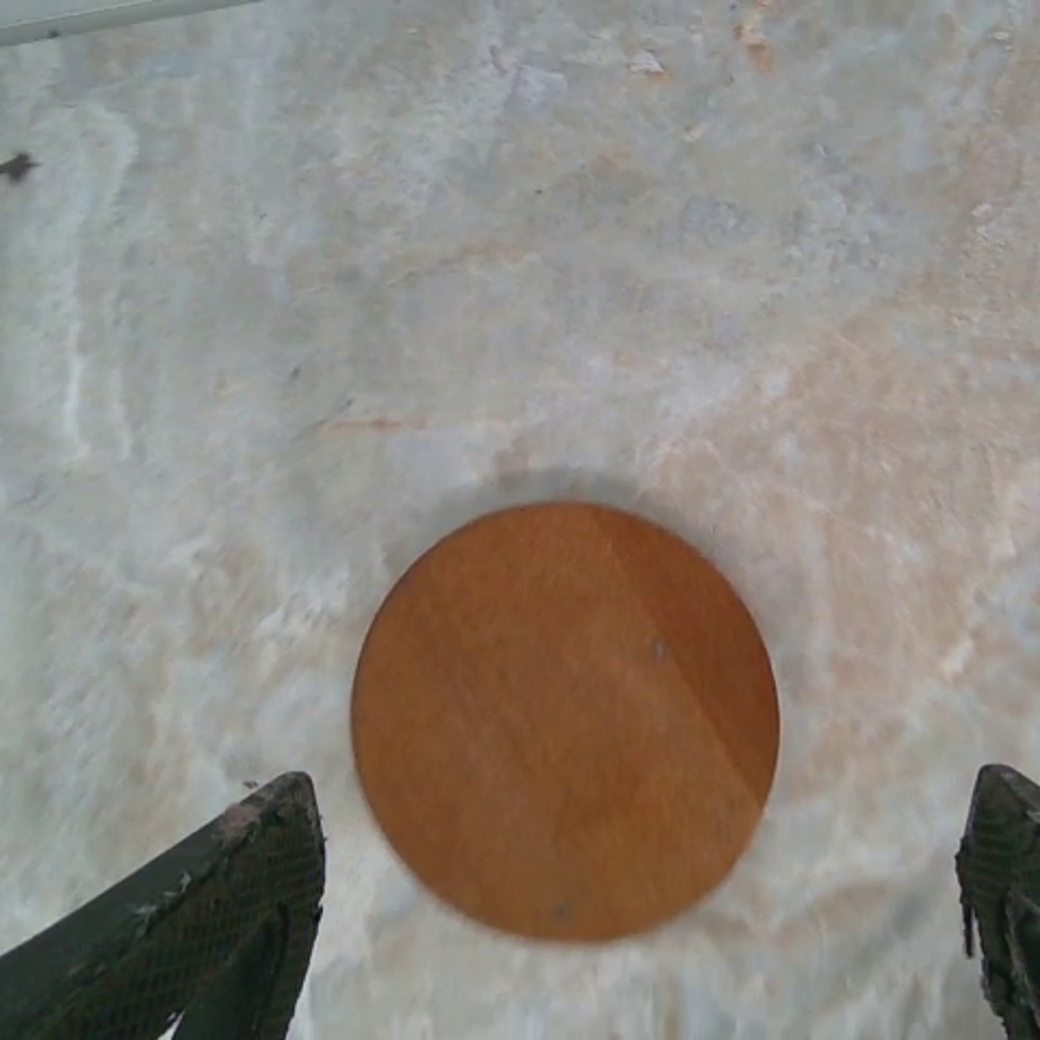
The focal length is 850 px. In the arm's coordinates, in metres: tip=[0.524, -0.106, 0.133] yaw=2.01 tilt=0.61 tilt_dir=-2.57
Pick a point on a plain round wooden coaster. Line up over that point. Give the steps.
Plain round wooden coaster: at (564, 720)
Going straight down, the gripper lands at: (681, 715)
Error right in the picture ~ -0.029 m
Error up in the picture ~ -0.002 m
Picture right, in the arm's axes = (cos(yaw), sin(yaw)) = (cos(2.01), sin(2.01)) = (-0.425, 0.905)
Picture up, in the arm's axes = (-sin(yaw), cos(yaw)) = (-0.905, -0.425)
Move = error right * picture right + error up * picture up = -0.029 * (-0.425, 0.905) + (-0.002) * (-0.905, -0.425) = (0.014, -0.025) m
New position = tip + move = (0.524, -0.106) + (0.014, -0.025) = (0.538, -0.131) m
Length of the move = sqrt(0.014**2 + (-0.025)**2) = 0.029 m
Lined up before moving (within 0.02 m)? 0.029 >= 0.02, so no
